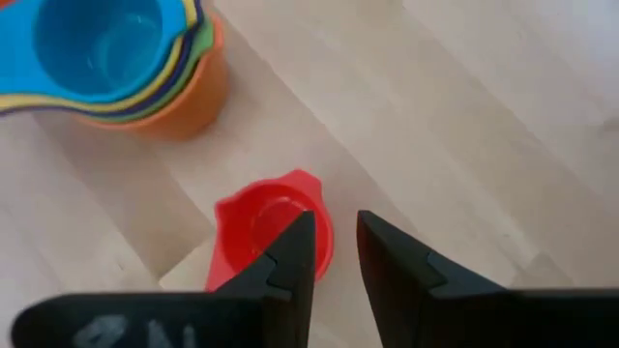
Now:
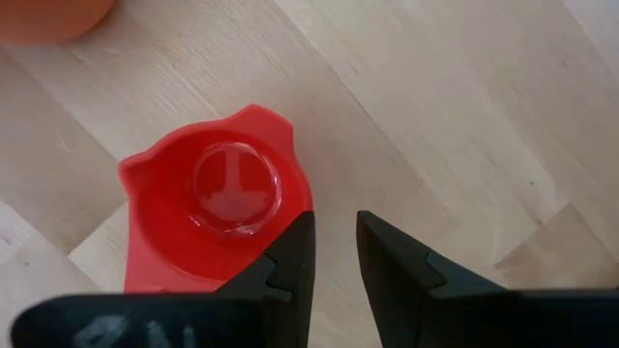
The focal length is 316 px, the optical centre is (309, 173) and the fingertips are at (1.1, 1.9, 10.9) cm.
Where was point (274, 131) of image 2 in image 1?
[310, 185]
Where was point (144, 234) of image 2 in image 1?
[224, 254]
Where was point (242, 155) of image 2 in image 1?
[290, 206]
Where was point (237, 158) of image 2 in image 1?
[287, 208]
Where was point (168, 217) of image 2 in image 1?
[238, 247]
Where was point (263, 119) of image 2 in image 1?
[303, 177]
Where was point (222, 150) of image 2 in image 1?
[278, 202]
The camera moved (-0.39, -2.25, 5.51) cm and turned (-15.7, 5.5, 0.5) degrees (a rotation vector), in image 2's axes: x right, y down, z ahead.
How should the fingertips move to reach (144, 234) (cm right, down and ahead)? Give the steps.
Match in image 1: (224, 254)
Lens distortion: small
Without the rotation = (224, 254) rotated by (15.7, -5.5, -0.5) degrees = (194, 168)
Shift in y = 168 - 234 = -66 px
Pixels from centre = 168 - 173 = -5 px
Depth = (focal length · move down - pixels from centre · move ahead) / shift = (316 · (-2.25) - (-5) · 5.51) / (-66) = (-711 - (-27.55)) / (-66) = -683.45 / (-66) = 10.4 cm
Right of the camera = (x - centre x) · depth / focal length = (144 - 309) · 10.4 / 316 = -5.4 cm
Down from the camera = (y - centre y) · depth / focal length = (234 - 173) · 10.4 / 316 = 2.0 cm
From the fingertips = (right, down, depth) - fingertips = (-5.4, 2.0, 10.4) - (1.1, 1.9, 10.9) = (-6.5, 0.1, -0.5) cm
Between the fingers? no
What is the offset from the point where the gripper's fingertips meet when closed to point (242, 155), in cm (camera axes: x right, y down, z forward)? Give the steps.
Match in image 1: (290, 206)
Lens distortion: small
Without the rotation = (290, 206) rotated by (15.7, -5.5, -0.5) degrees = (259, 119)
Shift in y = 119 - 155 = -36 px
Pixels from centre = 119 - 173 = -54 px
Depth = (focal length · move down - pixels from centre · move ahead) / shift = (316 · (-2.25) - (-54) · 5.51) / (-36) = (-711 - (-297.54)) / (-36) = -413.46 / (-36) = 11.5 cm
Right of the camera = (x - centre x) · depth / focal length = (242 - 309) · 11.5 / 316 = -2.4 cm
Down from the camera = (y - centre y) · depth / focal length = (155 - 173) · 11.5 / 316 = -0.7 cm
From the fingertips = (right, down, depth) - fingertips = (-2.4, -0.7, 11.5) - (1.1, 1.9, 10.9) = (-3.5, -2.6, 0.6) cm
Between the fingers? no
